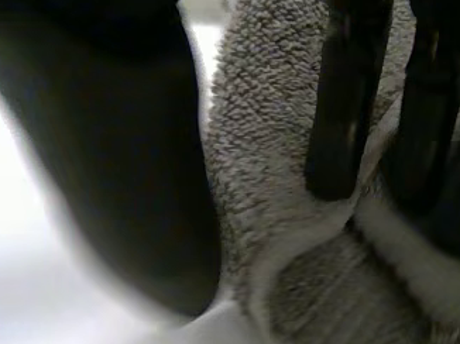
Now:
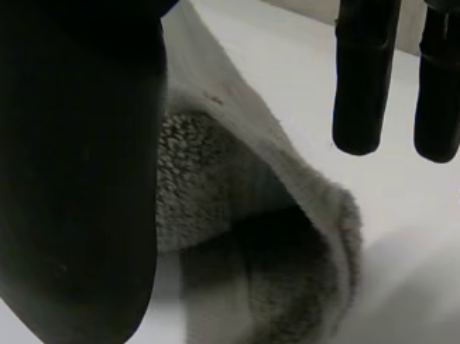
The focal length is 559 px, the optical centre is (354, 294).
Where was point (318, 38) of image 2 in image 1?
out of view
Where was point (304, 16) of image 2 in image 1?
out of view
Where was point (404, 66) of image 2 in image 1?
out of view
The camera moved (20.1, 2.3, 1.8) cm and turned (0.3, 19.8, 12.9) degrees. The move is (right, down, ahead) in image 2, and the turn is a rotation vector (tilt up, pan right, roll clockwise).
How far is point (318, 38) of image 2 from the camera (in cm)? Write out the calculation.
Match in image 1: out of view, so can't triangulate
Depth by eye: about 61.9 cm
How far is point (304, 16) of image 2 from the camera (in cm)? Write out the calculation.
Match in image 1: out of view, so can't triangulate
Depth by eye: about 71.4 cm
